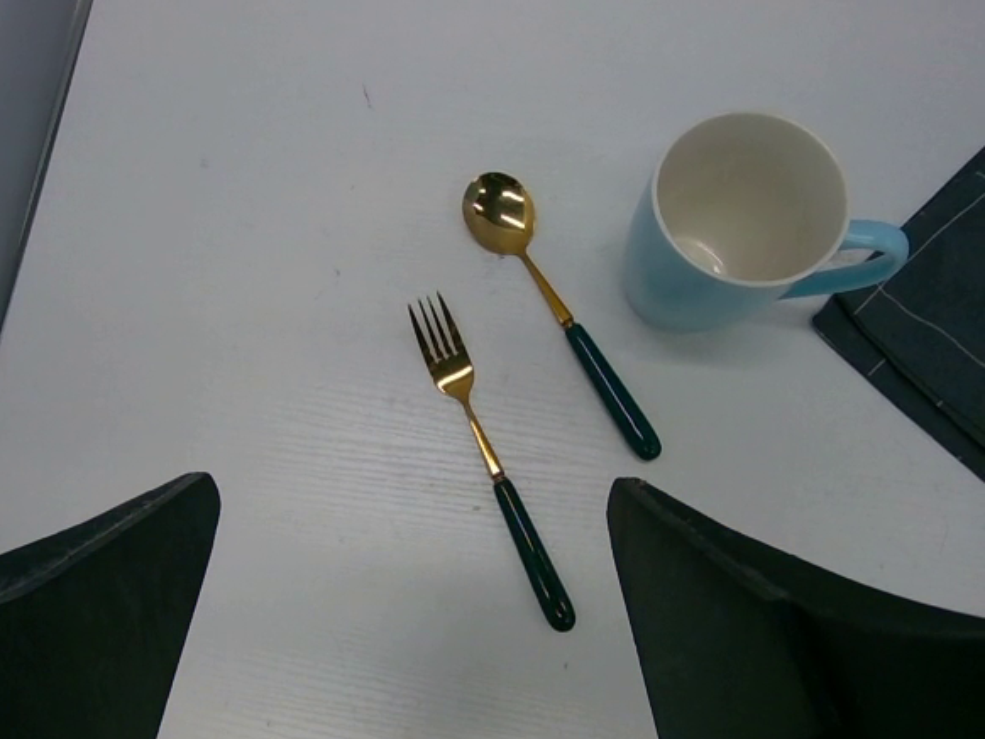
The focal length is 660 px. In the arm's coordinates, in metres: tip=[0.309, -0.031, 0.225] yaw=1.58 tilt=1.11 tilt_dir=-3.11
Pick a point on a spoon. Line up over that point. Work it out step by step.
Spoon: at (562, 318)
Where the gripper would land: (437, 531)
Offset right in the image ≈ 0.069 m
Offset up in the image ≈ 0.117 m
Image right, in the arm's axes = (cos(yaw), sin(yaw)) = (cos(1.58), sin(1.58)) = (-0.009, 1.000)
Image up, in the arm's axes = (-sin(yaw), cos(yaw)) = (-1.000, -0.009)
Move = offset right · image right + offset up · image up = 0.069 · (-0.009, 1.000) + 0.117 · (-1.000, -0.009) = (-0.118, 0.068) m
Goal = tip + move = (0.309, -0.031) + (-0.118, 0.068) = (0.191, 0.037) m
Length of the move = √((-0.118)² + 0.068²) = 0.136 m
Lined up to begin with (within 0.02 m)? 0.136 ≥ 0.02, so no
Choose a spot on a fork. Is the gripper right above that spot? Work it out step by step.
Fork: at (486, 454)
Where the gripper would land: (437, 531)
Offset right in the image ≈ 0.026 m
Offset up in the image ≈ 0.042 m
Image right, in the arm's axes = (cos(yaw), sin(yaw)) = (cos(1.58), sin(1.58)) = (-0.009, 1.000)
Image up, in the arm's axes = (-sin(yaw), cos(yaw)) = (-1.000, -0.009)
Move = offset right · image right + offset up · image up = 0.026 · (-0.009, 1.000) + 0.042 · (-1.000, -0.009) = (-0.042, 0.026) m
Goal = tip + move = (0.309, -0.031) + (-0.042, 0.026) = (0.267, -0.005) m
Length of the move = √((-0.042)² + 0.026²) = 0.049 m
Lined up (within 0.02 m)? 0.049 ≥ 0.02, so no
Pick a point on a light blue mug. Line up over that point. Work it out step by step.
Light blue mug: at (740, 217)
Where the gripper would land: (437, 531)
Offset right in the image ≈ 0.155 m
Offset up in the image ≈ 0.158 m
Image right, in the arm's axes = (cos(yaw), sin(yaw)) = (cos(1.58), sin(1.58)) = (-0.009, 1.000)
Image up, in the arm's axes = (-sin(yaw), cos(yaw)) = (-1.000, -0.009)
Move = offset right · image right + offset up · image up = 0.155 · (-0.009, 1.000) + 0.158 · (-1.000, -0.009) = (-0.159, 0.154) m
Goal = tip + move = (0.309, -0.031) + (-0.159, 0.154) = (0.150, 0.123) m
Length of the move = √((-0.159)² + 0.154²) = 0.221 m
Lined up to begin with (within 0.02 m)? 0.221 ≥ 0.02, so no
